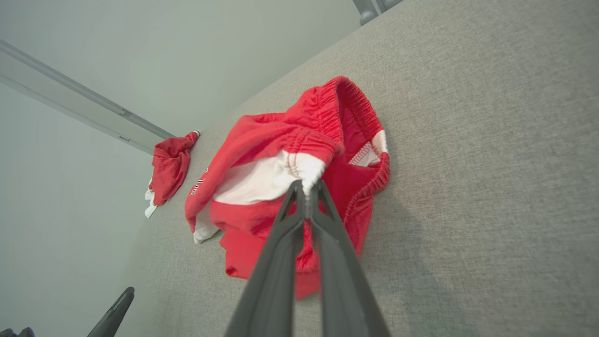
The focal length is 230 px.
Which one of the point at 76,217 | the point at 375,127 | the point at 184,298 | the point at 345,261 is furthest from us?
the point at 76,217

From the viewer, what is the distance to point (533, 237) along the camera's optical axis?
0.397ft

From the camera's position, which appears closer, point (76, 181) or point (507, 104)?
point (507, 104)

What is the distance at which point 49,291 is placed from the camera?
0.642 metres

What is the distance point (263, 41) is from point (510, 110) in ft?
2.202

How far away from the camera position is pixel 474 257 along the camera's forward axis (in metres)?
0.134

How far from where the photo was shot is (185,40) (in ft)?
2.279

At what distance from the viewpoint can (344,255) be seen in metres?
0.065

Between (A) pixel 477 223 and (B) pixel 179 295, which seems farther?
(B) pixel 179 295

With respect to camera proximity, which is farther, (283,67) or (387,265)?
(283,67)

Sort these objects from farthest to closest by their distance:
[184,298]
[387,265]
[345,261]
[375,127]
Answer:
1. [184,298]
2. [375,127]
3. [387,265]
4. [345,261]

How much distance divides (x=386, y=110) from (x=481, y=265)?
0.472ft

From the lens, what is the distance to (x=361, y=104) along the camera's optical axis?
18.9 centimetres

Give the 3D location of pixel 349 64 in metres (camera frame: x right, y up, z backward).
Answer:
(0.066, 0.134, -0.297)

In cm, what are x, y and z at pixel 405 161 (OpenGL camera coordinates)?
(8.6, 0.5, -18.5)

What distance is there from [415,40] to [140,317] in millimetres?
568

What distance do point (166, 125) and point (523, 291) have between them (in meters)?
1.212

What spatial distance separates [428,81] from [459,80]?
25mm

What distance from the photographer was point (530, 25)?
0.558 ft

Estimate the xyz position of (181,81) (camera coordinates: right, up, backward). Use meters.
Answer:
(-0.425, 0.313, -0.830)

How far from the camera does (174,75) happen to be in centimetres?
80.8

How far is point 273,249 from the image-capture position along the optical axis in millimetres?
68

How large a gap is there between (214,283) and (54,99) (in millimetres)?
1043
